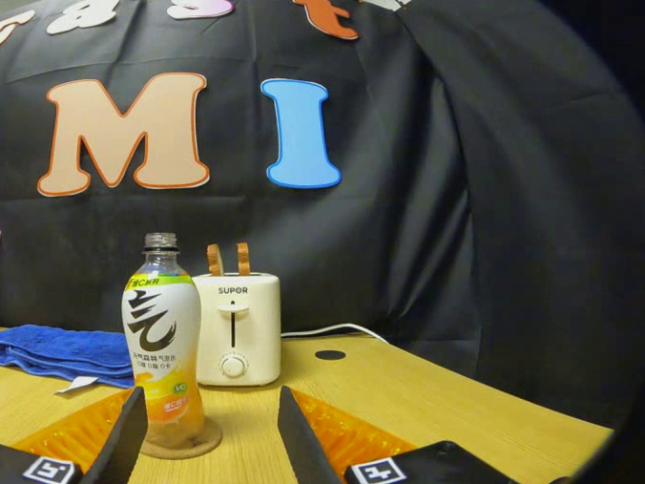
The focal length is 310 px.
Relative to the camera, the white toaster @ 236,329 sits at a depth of 368 millimeters.
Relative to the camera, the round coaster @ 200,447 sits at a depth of 208 millimeters.
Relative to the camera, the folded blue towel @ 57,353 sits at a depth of 313 millimeters.
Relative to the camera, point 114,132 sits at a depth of 510 millimeters.
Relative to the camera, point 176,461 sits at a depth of 181 millimeters.
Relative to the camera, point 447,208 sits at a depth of 813 millimeters.
